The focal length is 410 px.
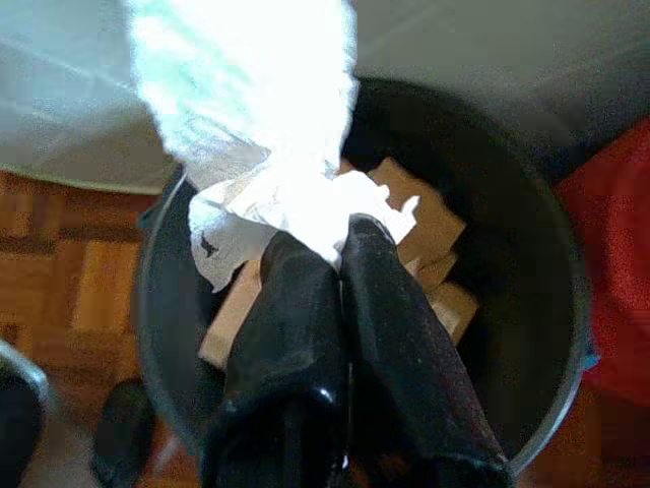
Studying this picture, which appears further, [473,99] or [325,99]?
[473,99]

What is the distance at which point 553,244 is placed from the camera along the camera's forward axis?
0.281 m

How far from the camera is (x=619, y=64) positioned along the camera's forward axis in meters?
0.263

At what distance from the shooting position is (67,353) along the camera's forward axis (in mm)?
593

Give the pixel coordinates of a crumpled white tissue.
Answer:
(275,151)

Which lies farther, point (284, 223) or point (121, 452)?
point (121, 452)

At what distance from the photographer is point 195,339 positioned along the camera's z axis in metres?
0.316

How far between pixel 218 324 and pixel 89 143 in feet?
0.920

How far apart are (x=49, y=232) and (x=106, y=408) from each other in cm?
28.2

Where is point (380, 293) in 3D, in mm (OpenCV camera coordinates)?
(9, 8, 62)

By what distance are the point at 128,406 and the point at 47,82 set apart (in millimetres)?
413

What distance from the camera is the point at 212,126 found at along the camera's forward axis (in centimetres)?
9.8

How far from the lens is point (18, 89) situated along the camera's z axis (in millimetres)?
359

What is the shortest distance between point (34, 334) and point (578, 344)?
2.251ft

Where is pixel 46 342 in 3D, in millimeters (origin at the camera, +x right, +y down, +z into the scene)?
(-405, 149, 599)

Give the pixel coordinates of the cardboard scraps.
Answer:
(421, 219)

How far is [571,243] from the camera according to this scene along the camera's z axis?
0.268m

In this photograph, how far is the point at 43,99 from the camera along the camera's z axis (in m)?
0.372

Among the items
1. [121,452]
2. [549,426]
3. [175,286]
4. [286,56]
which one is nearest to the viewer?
[286,56]
